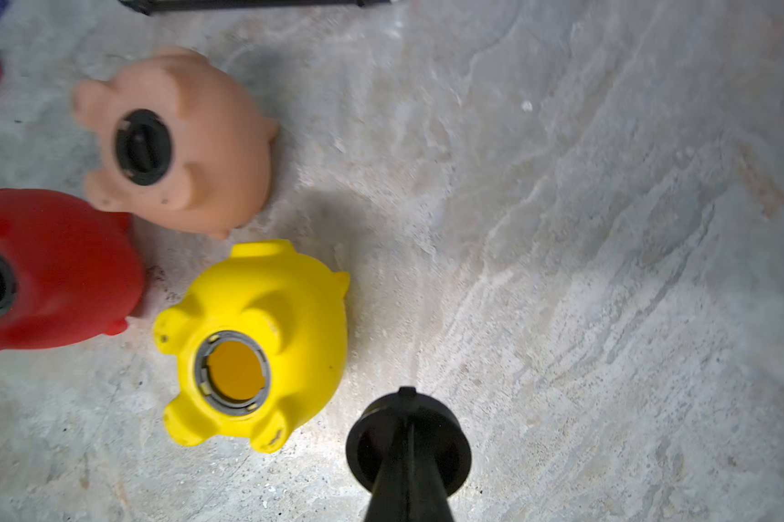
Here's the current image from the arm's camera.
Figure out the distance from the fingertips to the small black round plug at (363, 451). I'd put it at 0.012 m.
